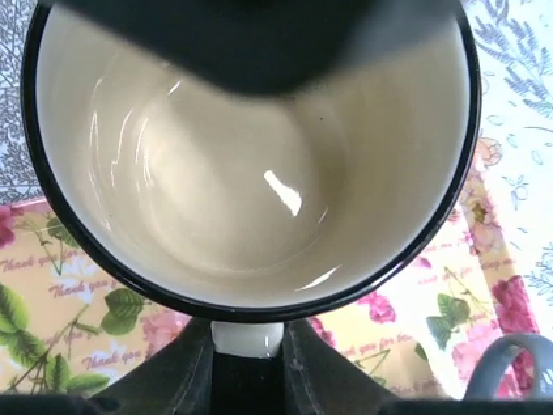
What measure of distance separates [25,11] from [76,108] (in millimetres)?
191

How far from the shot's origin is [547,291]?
0.895 ft

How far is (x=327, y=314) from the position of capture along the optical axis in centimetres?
24.6

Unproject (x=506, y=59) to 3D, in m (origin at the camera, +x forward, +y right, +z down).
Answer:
(0.301, 0.130, -0.083)

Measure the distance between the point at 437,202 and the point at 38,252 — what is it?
0.633 feet

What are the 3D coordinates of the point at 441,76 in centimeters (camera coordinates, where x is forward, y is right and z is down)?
(10.8, 3.3, -2.6)

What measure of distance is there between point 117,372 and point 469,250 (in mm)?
184

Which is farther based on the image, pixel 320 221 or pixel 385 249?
pixel 320 221

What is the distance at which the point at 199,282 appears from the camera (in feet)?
0.358

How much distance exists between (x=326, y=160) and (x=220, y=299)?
0.193 ft

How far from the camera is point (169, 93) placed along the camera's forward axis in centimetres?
13.8

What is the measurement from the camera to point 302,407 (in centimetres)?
6.9

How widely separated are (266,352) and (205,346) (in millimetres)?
13

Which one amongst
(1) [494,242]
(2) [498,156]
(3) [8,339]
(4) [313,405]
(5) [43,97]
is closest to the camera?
(4) [313,405]

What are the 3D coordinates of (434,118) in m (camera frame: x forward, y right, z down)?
(0.111, 0.033, -0.019)

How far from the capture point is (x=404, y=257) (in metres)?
0.100

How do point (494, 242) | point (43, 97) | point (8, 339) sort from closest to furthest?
1. point (43, 97)
2. point (8, 339)
3. point (494, 242)

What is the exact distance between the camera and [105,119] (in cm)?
12.1

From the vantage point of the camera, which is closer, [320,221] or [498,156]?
[320,221]

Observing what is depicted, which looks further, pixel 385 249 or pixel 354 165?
pixel 354 165

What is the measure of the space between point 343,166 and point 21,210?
0.161 m

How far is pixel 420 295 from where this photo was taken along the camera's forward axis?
25.6cm

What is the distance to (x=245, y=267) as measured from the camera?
0.136m
